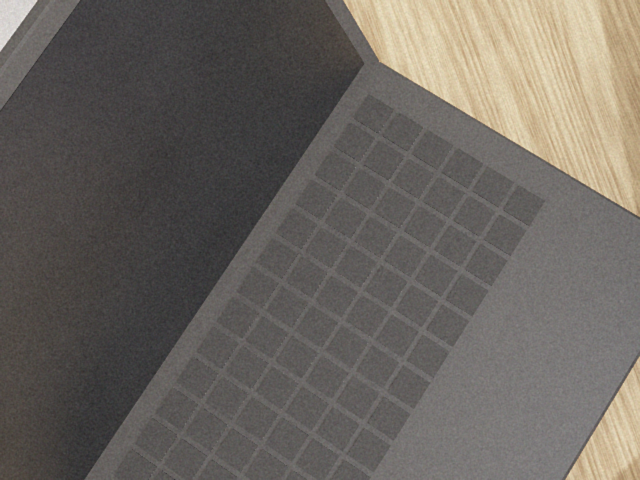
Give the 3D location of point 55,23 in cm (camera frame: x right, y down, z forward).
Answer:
(-9.5, -7.7, 29.6)

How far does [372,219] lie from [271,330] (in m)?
0.080

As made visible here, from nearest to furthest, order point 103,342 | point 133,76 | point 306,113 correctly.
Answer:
1. point 133,76
2. point 103,342
3. point 306,113

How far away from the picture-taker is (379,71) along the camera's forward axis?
1.501 ft

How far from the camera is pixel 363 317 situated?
435mm

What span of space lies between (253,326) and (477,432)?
128mm

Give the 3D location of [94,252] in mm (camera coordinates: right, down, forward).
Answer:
(-98, 5, 358)

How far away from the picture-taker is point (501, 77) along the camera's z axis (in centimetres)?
46.5

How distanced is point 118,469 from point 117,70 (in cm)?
21.5

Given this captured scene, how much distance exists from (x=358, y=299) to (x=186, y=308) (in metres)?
0.090

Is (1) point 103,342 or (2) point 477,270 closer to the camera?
(1) point 103,342

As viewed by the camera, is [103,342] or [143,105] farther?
[103,342]

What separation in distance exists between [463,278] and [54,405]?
0.213 m

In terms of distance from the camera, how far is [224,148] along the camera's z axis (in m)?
0.393

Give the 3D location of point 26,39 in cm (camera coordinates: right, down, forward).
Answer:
(-10.3, -7.0, 29.0)

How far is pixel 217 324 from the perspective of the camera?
0.440 meters

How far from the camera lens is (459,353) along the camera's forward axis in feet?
1.412

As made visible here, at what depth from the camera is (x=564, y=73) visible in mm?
464

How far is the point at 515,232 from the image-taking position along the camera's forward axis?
438 mm

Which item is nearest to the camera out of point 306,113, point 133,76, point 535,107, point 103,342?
point 133,76

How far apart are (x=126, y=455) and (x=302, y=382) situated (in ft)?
0.326

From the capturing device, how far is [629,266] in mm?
432
